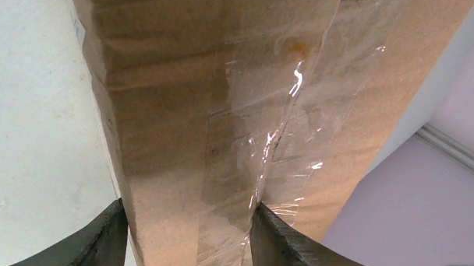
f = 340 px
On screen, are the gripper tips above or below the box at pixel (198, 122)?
In the image, the gripper tips are below the box at pixel (198, 122).

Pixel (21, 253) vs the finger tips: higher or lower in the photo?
In the photo, pixel (21, 253) appears lower than the finger tips.

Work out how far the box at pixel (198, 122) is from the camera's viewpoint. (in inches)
The distance between the lens and the box at pixel (198, 122) is 3.5 inches.

